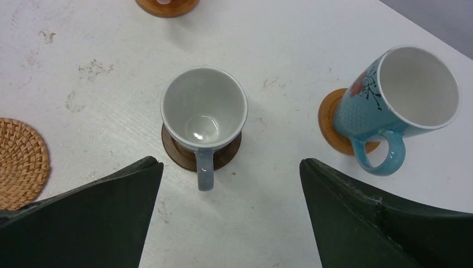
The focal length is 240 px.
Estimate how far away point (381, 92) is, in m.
0.204
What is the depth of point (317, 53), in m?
0.338
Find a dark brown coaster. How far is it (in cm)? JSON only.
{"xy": [339, 142], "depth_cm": 30.1}
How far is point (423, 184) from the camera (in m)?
0.309
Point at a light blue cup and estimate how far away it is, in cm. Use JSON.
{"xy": [399, 103], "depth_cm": 25.1}
